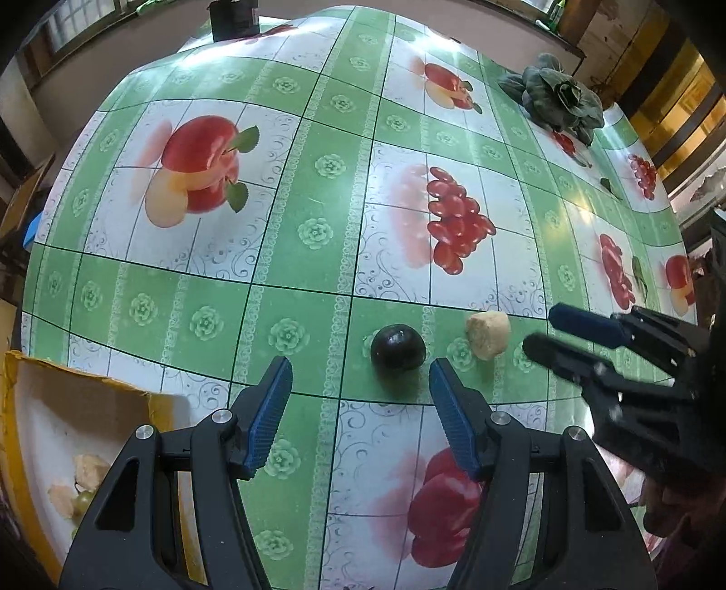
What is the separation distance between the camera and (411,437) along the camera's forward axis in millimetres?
139

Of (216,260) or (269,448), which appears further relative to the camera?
(216,260)

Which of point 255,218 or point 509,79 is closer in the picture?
point 255,218

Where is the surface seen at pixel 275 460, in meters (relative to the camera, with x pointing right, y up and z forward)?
(-0.045, -0.088, 0.127)

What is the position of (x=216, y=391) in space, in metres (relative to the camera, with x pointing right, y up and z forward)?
(-0.080, -0.053, 0.136)

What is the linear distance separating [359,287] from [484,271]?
0.287ft

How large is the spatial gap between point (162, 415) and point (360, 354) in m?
0.109

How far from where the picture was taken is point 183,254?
0.499ft

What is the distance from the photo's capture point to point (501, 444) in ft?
0.211

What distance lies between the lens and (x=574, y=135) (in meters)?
0.296

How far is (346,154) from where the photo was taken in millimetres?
195

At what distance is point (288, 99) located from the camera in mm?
180

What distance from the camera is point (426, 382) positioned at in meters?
0.151

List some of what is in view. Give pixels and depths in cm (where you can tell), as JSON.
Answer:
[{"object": "dark leafy vegetable", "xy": [558, 97], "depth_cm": 23.6}, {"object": "dark container", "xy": [233, 17]}, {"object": "yellow-edged cardboard box", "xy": [81, 408]}, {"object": "dark round plum", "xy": [398, 351], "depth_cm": 13.5}, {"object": "fruit-print tablecloth", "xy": [290, 253], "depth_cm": 16.7}]

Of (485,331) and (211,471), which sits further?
(485,331)

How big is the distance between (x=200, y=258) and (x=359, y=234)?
0.338 feet

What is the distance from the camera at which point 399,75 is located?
0.227 m

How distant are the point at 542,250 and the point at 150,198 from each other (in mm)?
300
